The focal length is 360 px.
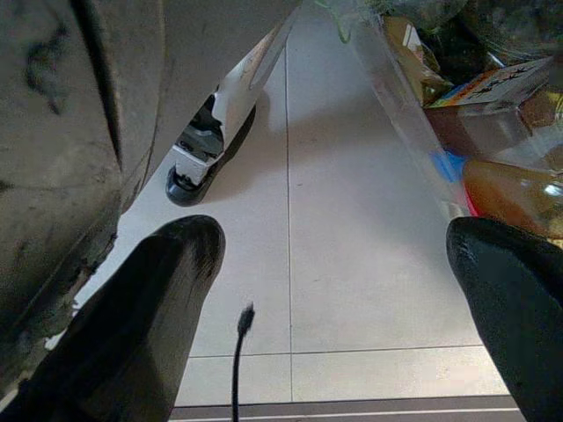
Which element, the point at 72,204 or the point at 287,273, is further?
the point at 287,273

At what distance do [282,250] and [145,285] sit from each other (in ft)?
1.830

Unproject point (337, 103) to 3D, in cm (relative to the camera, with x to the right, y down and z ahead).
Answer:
(8.8, -16.3, 56.4)

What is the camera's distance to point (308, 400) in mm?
697

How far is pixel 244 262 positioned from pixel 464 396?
465mm

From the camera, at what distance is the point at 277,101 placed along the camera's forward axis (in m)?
0.567

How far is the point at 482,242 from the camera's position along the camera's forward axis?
0.084m

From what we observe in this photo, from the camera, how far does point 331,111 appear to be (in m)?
0.567

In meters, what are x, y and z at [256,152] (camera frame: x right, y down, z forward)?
(-0.041, -0.088, 0.583)

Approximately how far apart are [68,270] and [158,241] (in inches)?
0.90

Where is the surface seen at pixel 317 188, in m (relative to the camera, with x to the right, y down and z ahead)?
(0.059, -0.030, 0.592)

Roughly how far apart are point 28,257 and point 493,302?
0.098 meters

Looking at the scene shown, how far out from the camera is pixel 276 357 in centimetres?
67.1

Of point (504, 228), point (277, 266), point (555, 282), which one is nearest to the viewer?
point (555, 282)

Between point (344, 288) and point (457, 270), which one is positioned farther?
point (344, 288)

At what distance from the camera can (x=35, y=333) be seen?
7.5 centimetres

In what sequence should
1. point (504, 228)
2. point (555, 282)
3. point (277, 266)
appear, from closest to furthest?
point (555, 282) → point (504, 228) → point (277, 266)

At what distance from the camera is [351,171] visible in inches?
23.05

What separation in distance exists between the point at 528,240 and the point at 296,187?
1.702ft

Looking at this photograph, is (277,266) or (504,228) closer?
(504,228)

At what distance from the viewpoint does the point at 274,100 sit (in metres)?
0.567

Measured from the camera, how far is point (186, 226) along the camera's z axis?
0.277ft

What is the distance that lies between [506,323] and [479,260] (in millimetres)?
15
